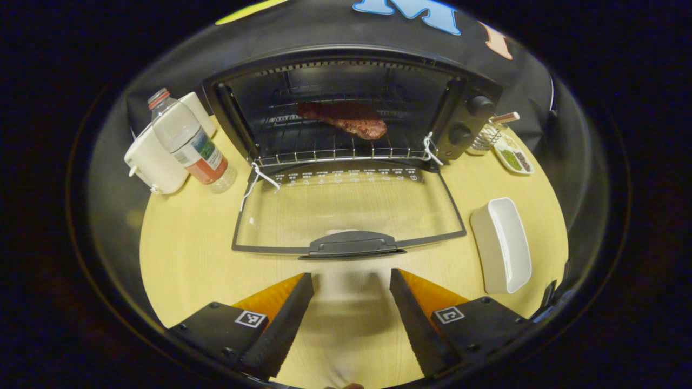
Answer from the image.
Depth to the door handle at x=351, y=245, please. Estimated at 16.0 centimeters.
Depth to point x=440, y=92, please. Estimated at 14.0 centimeters.
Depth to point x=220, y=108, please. Estimated at 12.3 centimeters.
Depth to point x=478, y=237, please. Estimated at 18.4 centimeters.
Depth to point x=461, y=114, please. Estimated at 14.9 centimeters.
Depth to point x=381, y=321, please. Estimated at 14.9 centimeters.
